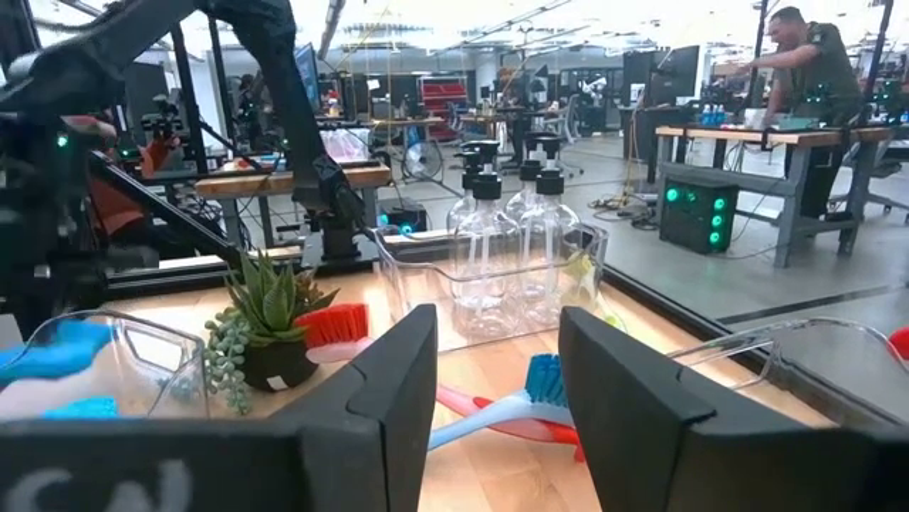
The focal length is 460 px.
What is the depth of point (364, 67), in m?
4.802
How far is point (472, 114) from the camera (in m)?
5.132
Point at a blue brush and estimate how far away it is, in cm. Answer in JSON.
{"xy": [537, 403], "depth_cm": 33.6}
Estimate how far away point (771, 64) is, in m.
2.922
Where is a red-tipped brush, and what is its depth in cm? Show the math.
Pixel: (335, 336)
Opposite edges: (305, 341), (367, 326)
Size in pixels = √((367 − 305)² + (341 − 326)²) = 64 px
Actual size ≈ 5.7 cm
Distance from the camera = focal length × actual size / size in pixels = 460 × 5.7 / 64 = 41.0 cm
